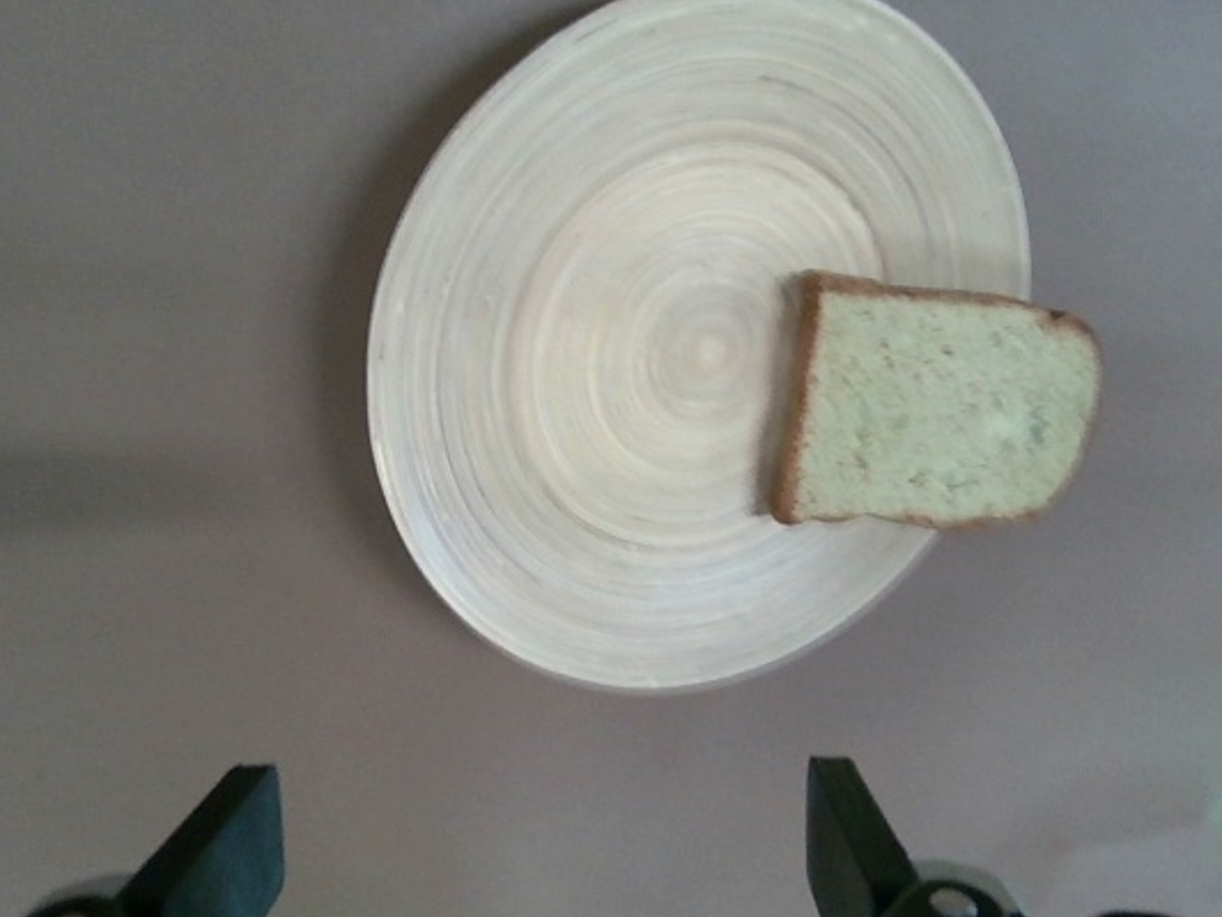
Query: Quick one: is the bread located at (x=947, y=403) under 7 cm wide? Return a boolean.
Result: false
